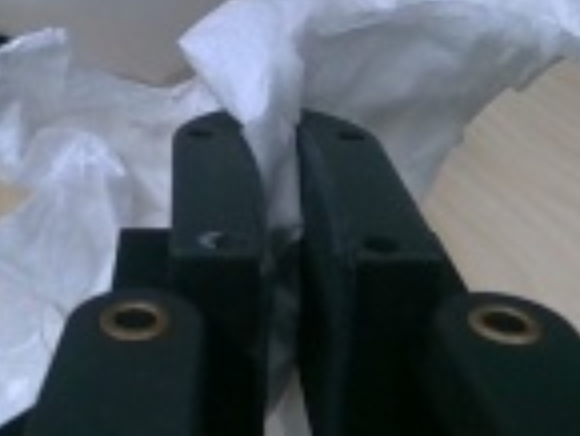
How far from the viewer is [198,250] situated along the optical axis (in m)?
0.078

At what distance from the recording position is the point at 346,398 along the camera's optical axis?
0.081 meters

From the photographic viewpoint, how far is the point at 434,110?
0.142m

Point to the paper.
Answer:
(450, 38)

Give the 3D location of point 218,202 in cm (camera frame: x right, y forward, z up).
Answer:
(-0.7, 8.6, 0.2)

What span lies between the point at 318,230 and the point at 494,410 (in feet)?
0.096

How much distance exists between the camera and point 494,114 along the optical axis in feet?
1.139

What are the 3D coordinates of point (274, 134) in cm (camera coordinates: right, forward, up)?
(-0.2, 10.3, 1.0)

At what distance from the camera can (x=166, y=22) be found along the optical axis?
24.3 centimetres

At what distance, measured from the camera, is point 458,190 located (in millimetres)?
330

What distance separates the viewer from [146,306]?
0.073 metres

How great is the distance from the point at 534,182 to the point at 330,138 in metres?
0.246

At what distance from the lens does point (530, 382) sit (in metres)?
0.067
